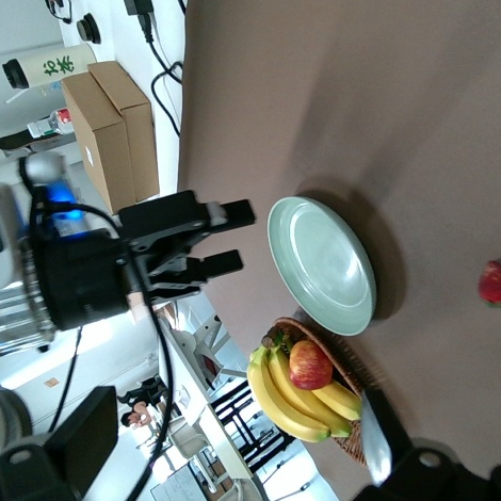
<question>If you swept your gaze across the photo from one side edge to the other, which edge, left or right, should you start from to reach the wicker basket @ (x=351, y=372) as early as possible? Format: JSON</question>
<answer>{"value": "right"}</answer>
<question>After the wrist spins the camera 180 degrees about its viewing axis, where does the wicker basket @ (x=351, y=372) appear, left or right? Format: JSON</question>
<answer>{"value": "left"}</answer>
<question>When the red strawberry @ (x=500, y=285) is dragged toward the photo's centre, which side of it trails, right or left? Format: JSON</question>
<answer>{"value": "right"}</answer>
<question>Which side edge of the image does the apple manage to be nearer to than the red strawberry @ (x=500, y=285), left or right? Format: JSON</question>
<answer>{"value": "left"}</answer>
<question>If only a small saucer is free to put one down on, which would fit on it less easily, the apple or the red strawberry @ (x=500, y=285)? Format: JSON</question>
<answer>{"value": "the apple"}</answer>
